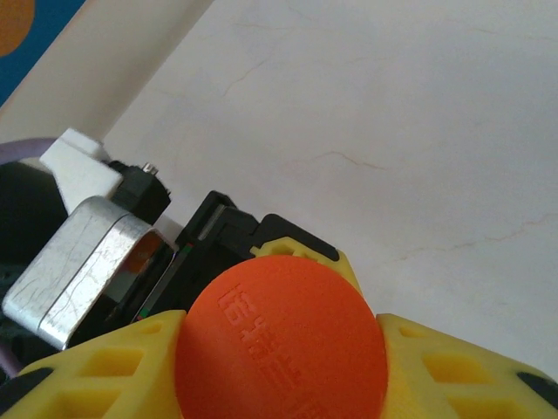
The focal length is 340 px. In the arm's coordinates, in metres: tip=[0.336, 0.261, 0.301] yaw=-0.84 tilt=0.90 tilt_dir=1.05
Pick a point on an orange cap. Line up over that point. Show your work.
Orange cap: pixel (282, 340)
Spot straight below the gripper: (282, 332)
Error right in the image ≈ 0.006 m
Error up in the image ≈ -0.002 m
Image right, in the arm's axes = (cos(yaw), sin(yaw)) = (cos(-0.84), sin(-0.84)) = (0.667, -0.745)
Image up, in the arm's axes = (-sin(yaw), cos(yaw)) = (0.745, 0.667)
Move = error right × image right + error up × image up = 0.006 × (0.667, -0.745) + (-0.002) × (0.745, 0.667) = (0.003, -0.006) m
Goal = tip + move = (0.336, 0.261) + (0.003, -0.006) = (0.339, 0.255) m
Distance to move = √(0.003² + (-0.006)²) = 0.007 m
Lined up before the move (within 0.02 m)? 0.007 < 0.02, so yes
